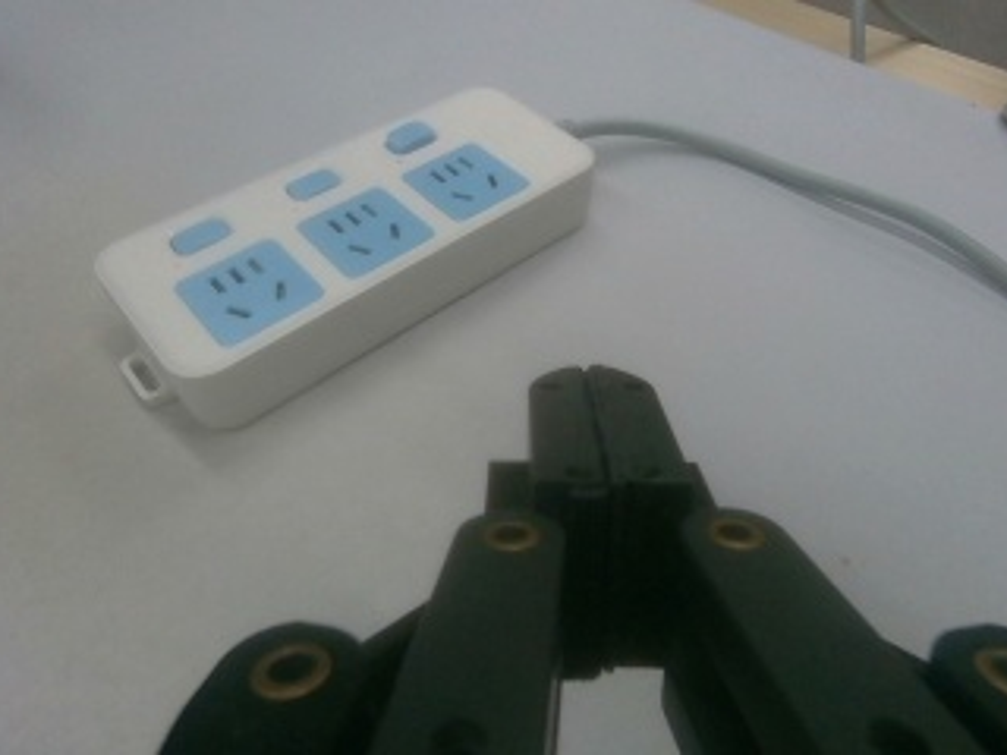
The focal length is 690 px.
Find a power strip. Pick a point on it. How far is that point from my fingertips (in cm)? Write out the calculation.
Where the fingertips would meet: at (578, 417), depth ≈ 11.2 cm
Power strip: at (344, 250), depth ≈ 22.0 cm
Forward = object depth − fingertip depth = 22.0 − 11.2 = 10.8 cm
Right of the fingertips ≈ -6.7 cm
Down from the fingertips ≈ -4.7 cm
Total distance = √(forward² + right² + down²) = √(10.8² + (-6.7)² + (-4.7)²) = 13.6 cm
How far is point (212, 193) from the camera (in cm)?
28.0
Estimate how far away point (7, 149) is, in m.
0.29
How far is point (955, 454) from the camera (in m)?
0.22
